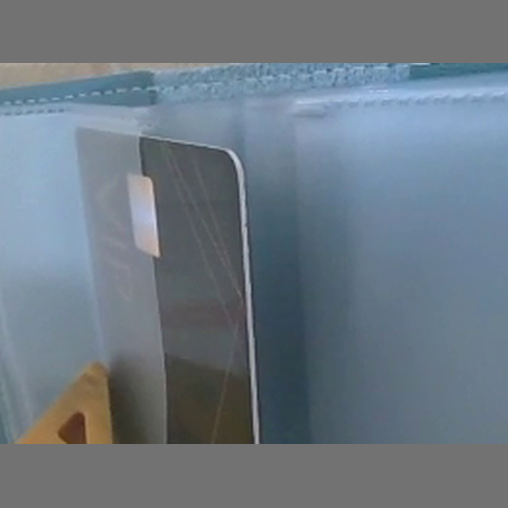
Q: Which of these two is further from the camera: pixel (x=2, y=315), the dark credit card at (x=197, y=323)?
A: pixel (x=2, y=315)
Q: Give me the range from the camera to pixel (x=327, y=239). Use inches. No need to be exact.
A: about 4 inches
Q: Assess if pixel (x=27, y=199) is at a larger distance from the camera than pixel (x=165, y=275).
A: yes
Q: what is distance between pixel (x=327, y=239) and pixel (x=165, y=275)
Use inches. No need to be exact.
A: about 1 inch
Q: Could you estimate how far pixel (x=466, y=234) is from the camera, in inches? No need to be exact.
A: about 3 inches
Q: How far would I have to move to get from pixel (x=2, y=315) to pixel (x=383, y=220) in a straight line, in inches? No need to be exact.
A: about 3 inches
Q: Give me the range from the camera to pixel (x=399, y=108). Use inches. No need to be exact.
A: about 4 inches
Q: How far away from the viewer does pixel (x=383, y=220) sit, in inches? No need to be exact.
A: about 4 inches
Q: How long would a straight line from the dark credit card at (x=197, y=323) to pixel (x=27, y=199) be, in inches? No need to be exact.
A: about 2 inches
